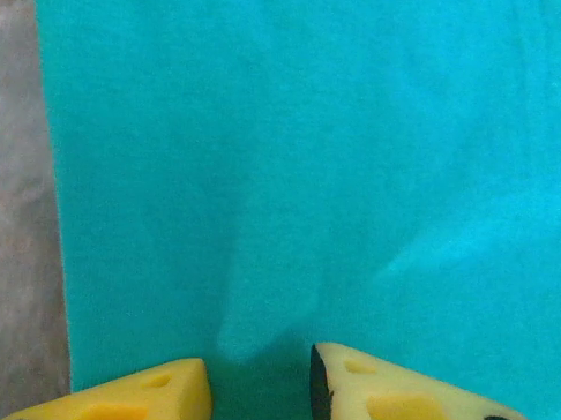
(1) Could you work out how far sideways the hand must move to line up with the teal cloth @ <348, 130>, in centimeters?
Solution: Right: 2.1cm
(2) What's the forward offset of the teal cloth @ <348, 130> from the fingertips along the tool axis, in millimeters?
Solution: Roughly 34mm
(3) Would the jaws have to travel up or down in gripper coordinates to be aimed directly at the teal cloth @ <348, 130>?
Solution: Up
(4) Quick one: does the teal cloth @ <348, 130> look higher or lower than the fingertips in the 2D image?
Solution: Higher
